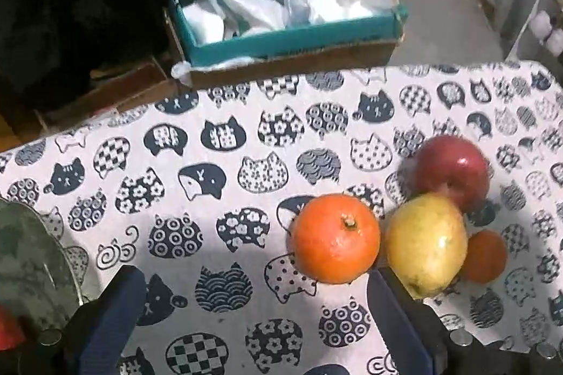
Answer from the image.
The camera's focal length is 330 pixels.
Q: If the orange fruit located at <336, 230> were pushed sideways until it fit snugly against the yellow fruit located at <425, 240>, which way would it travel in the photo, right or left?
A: Right
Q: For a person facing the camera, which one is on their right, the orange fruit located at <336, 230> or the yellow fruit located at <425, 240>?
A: The orange fruit
